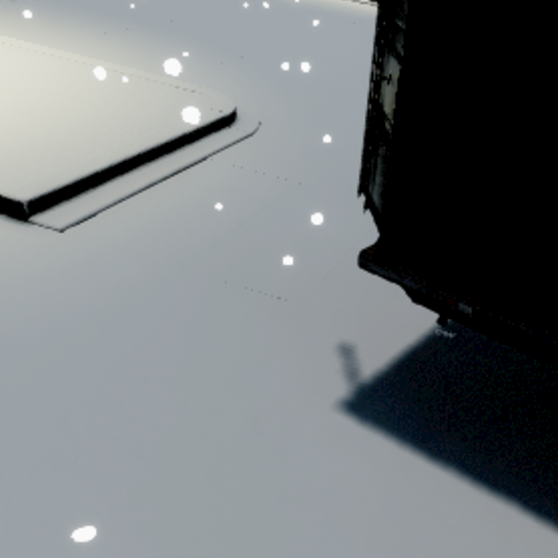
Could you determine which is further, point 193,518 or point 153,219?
point 153,219

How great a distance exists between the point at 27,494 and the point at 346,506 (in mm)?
2143

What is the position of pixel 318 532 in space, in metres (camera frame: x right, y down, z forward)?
(0.28, 1.75, 4.26)

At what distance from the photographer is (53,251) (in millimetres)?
7577

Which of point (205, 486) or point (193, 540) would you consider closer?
point (193, 540)

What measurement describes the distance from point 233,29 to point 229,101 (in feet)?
24.9

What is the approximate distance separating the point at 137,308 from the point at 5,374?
4.45 ft

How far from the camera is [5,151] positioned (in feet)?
30.2

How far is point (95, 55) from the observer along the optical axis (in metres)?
14.8

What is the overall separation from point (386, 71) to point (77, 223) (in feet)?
15.4

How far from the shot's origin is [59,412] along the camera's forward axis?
533 centimetres

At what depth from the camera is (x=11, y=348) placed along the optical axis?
605 centimetres

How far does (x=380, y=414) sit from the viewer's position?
534cm

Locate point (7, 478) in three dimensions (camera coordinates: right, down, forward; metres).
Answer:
(-1.80, 1.41, 4.74)

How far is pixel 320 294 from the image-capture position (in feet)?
23.2

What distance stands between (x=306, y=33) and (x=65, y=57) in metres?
8.14

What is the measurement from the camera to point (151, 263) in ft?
24.5

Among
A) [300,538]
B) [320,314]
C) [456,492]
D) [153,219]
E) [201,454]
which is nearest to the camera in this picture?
[300,538]

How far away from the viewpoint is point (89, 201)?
8.54 metres

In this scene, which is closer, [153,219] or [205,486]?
[205,486]

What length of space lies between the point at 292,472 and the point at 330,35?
668 inches

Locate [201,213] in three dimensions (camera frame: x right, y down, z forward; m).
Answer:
(-0.87, -0.75, 8.65)

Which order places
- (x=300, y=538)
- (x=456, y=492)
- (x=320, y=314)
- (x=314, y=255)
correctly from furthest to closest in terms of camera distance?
(x=314, y=255), (x=320, y=314), (x=456, y=492), (x=300, y=538)
